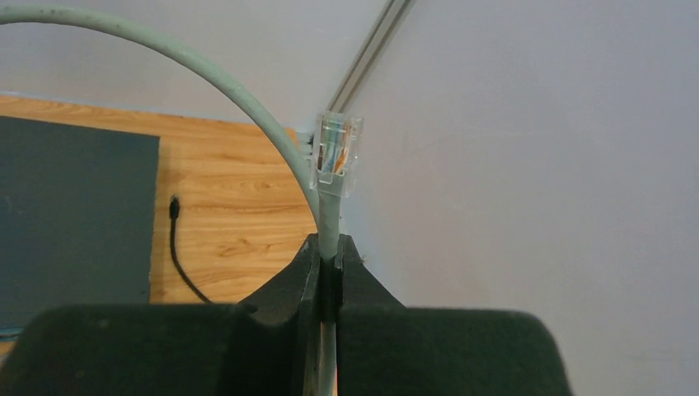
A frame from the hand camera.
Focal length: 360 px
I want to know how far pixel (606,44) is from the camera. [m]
0.319
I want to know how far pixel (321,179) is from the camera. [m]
0.111
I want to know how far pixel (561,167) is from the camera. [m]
0.354
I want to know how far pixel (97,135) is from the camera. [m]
0.517
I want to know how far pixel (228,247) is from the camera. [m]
0.561
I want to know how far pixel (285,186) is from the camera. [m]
0.676
